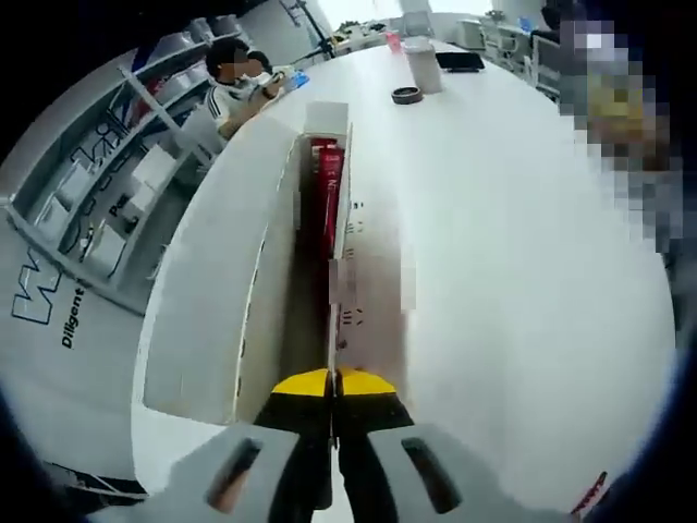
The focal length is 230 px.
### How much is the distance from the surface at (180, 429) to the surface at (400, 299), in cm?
44.7 centimeters

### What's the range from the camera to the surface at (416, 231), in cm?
28.2 centimeters

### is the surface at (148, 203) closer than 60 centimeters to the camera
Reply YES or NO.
NO

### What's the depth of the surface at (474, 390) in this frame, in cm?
17.3 centimeters

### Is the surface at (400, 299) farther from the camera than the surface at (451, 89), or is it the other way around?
the surface at (451, 89)

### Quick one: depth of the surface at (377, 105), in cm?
50.0 centimeters

